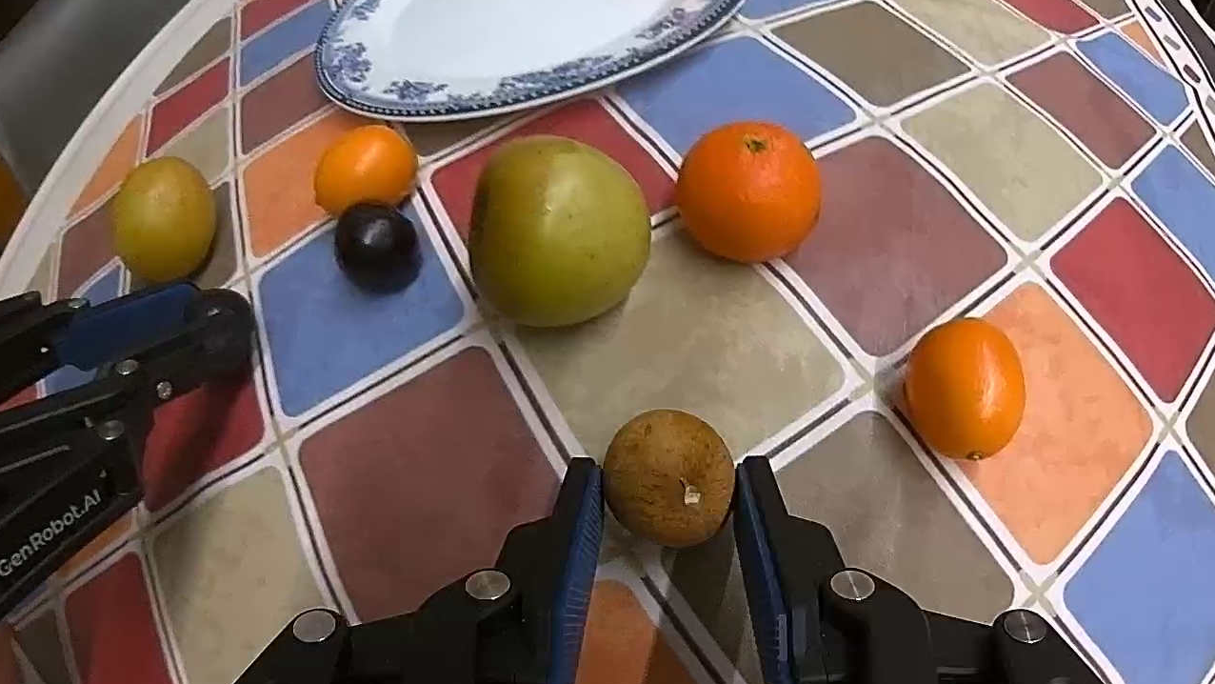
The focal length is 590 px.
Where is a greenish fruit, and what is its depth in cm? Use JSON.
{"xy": [561, 217], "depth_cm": 13.0}
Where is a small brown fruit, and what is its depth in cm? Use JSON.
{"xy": [667, 471], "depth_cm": 10.6}
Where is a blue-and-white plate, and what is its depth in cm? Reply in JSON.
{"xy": [540, 24], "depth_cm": 23.8}
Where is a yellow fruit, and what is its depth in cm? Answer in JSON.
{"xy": [169, 191], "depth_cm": 15.8}
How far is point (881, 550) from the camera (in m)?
0.13
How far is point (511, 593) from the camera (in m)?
0.07
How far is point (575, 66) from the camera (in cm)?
20.8
